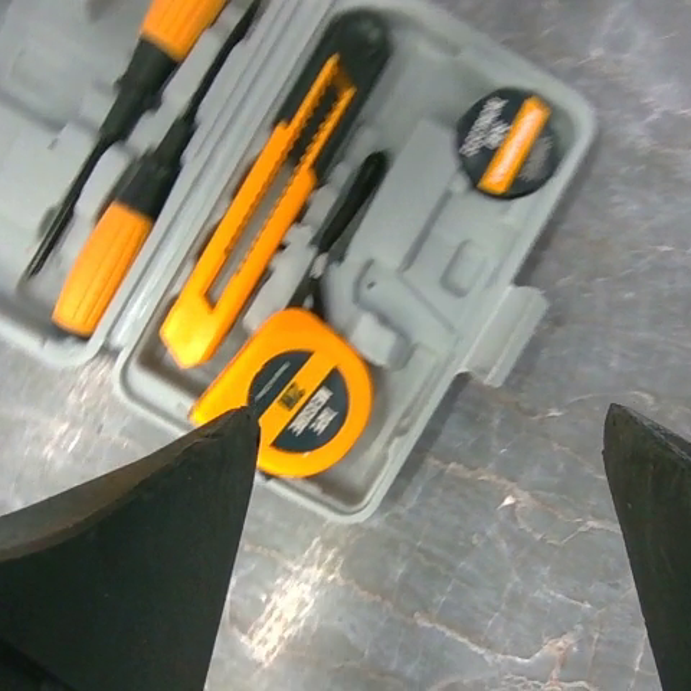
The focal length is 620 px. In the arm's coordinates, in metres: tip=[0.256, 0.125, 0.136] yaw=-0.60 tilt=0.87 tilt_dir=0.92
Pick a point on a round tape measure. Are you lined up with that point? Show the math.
Round tape measure: pixel (295, 375)
Going straight down, the gripper lands at: (416, 382)
Offset right in the picture ~ -0.047 m
Offset up in the picture ~ 0.005 m
Picture right, in the arm's axes = (cos(yaw), sin(yaw)) = (cos(-0.60), sin(-0.60)) = (0.825, -0.565)
Picture up, in the arm's axes = (-sin(yaw), cos(yaw)) = (0.565, 0.825)
Move = offset right * picture right + offset up * picture up = -0.047 * (0.825, -0.565) + 0.005 * (0.565, 0.825) = (-0.036, 0.031) m
New position = tip + move = (0.256, 0.125) + (-0.036, 0.031) = (0.220, 0.156) m
Length of the move = sqrt((-0.036)**2 + 0.031**2) = 0.048 m
Lined up (within 0.02 m)? 0.048 >= 0.02, so no
